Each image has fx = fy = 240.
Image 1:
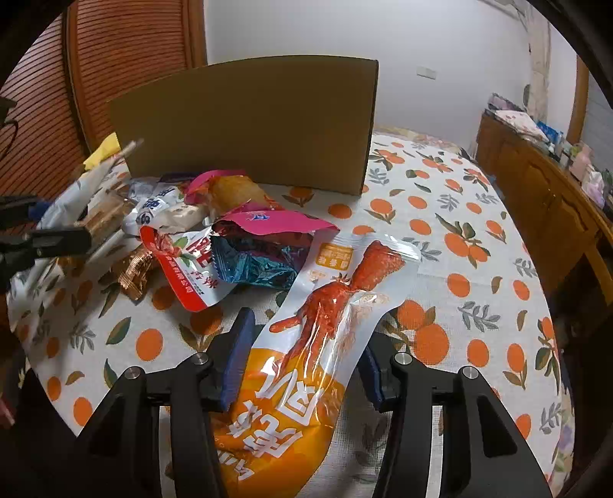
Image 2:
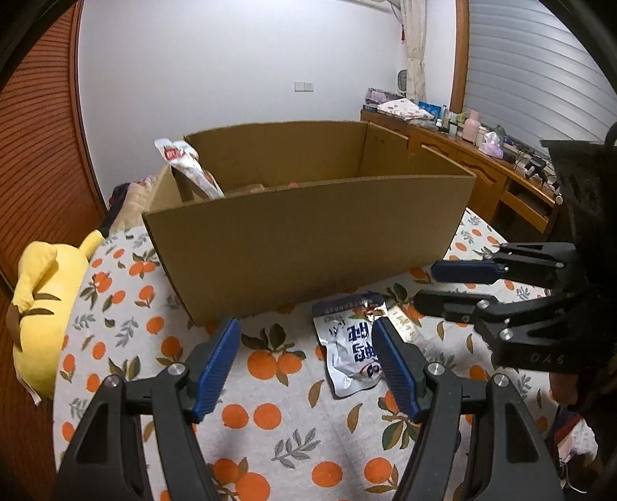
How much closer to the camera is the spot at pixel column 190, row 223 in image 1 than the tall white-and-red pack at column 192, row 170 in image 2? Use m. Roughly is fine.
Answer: 0.07
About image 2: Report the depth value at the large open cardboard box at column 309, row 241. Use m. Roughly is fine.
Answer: 0.18
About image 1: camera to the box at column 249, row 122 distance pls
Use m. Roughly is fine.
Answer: 0.17
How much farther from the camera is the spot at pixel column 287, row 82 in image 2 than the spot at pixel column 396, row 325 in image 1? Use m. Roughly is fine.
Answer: 1.52
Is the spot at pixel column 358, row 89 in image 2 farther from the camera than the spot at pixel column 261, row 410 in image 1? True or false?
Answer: True.
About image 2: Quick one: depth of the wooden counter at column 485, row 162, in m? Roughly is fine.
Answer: 1.03
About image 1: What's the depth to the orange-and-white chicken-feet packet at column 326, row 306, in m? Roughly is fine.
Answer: 0.11
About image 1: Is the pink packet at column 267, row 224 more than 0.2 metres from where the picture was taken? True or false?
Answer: False.
